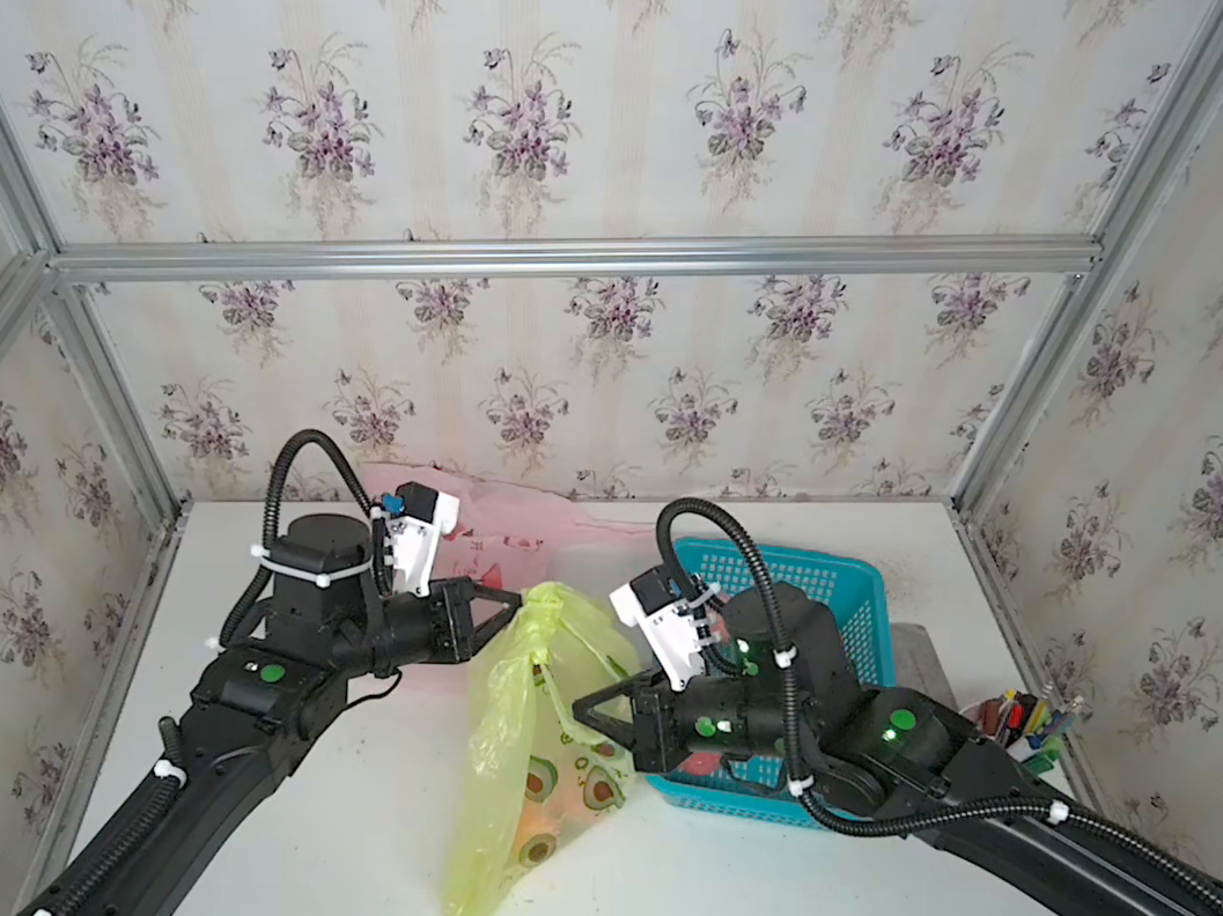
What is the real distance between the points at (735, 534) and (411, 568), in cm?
27.5
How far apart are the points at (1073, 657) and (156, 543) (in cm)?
124.6
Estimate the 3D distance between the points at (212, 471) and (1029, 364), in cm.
110.6
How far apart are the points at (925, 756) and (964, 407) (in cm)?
80.9
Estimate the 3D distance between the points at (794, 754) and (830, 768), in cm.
2.4
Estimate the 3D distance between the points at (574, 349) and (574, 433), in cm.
12.8
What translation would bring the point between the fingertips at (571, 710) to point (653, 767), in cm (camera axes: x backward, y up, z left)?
8.7, -2.8, -5.7
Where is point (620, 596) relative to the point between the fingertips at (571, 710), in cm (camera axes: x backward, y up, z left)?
5.3, 9.5, -3.6
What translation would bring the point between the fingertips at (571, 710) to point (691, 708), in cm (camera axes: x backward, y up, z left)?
8.1, 1.4, -8.5
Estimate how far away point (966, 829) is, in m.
0.489
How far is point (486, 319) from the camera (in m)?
1.054
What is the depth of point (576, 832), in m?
0.891
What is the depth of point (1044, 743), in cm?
83.8
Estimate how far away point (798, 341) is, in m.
1.082
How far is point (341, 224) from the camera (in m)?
0.958
